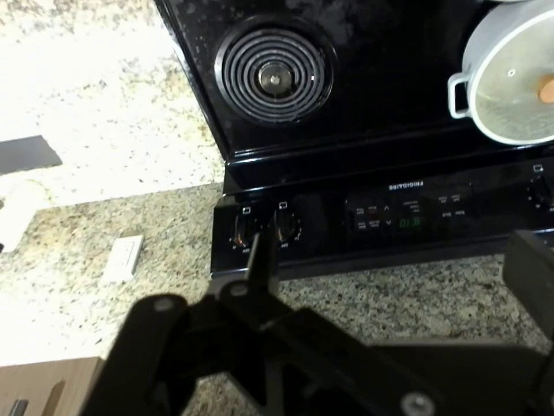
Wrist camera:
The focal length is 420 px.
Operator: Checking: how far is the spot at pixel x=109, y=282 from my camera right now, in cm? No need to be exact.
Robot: approx. 94 cm
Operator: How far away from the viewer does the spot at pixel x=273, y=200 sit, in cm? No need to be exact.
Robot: approx. 85 cm
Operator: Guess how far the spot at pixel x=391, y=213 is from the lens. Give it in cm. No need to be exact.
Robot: approx. 78 cm
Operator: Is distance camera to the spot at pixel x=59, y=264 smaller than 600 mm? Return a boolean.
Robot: false
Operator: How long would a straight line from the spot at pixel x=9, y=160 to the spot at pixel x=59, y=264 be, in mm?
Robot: approx. 280 mm
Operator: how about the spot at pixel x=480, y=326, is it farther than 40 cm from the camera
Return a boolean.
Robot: true
